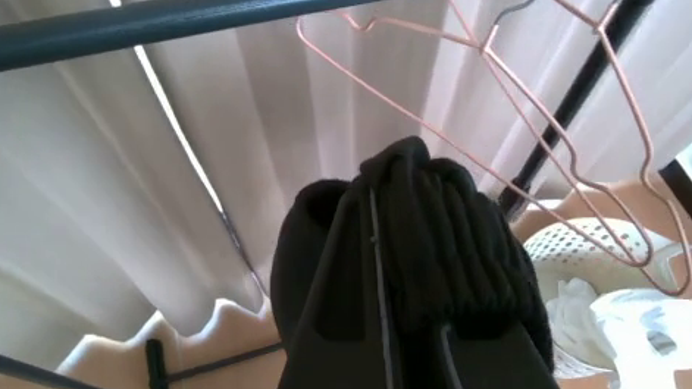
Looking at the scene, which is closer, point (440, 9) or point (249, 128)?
point (440, 9)

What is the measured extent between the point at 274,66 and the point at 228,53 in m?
0.070

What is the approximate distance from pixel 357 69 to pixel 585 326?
884 millimetres

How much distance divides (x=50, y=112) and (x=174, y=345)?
91.2 cm

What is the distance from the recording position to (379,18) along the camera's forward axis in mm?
711

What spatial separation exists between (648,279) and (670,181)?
0.644 meters

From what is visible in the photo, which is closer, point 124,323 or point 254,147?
point 254,147

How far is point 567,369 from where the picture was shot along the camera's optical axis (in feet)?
3.927

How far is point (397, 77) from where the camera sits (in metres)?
0.833

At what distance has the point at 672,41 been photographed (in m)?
0.983

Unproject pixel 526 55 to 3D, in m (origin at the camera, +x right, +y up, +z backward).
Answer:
(0.331, 0.256, -0.889)

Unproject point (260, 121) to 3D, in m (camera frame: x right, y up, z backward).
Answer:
(-0.146, 0.126, -0.839)

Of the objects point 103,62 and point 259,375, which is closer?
point 103,62

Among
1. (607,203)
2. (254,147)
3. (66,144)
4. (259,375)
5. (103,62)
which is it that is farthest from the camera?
(607,203)

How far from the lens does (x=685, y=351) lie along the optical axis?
1.006 metres

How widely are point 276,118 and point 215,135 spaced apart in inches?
4.25

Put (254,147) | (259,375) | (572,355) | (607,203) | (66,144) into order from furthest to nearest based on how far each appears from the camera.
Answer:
(607,203) > (259,375) > (572,355) > (254,147) > (66,144)

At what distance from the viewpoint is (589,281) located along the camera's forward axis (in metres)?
1.392

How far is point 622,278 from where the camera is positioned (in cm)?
129.6

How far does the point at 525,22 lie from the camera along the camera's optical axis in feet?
2.682

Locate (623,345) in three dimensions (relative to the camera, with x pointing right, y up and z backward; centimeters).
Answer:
(60.8, -33.1, -102.6)

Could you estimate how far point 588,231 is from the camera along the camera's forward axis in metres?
1.285

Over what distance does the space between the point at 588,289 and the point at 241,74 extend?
1179 millimetres
